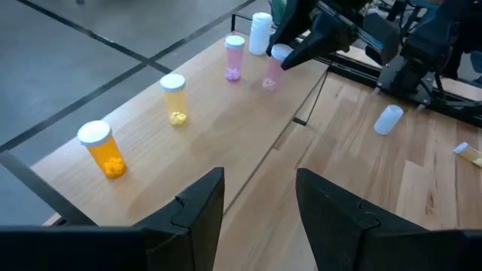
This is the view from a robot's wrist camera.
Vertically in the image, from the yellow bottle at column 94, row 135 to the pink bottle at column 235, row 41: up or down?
Up
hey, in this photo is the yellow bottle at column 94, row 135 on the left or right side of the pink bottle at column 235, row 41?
Left
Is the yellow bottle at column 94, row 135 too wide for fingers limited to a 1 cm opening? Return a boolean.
True
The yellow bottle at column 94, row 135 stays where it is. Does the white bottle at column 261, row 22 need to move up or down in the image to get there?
Down
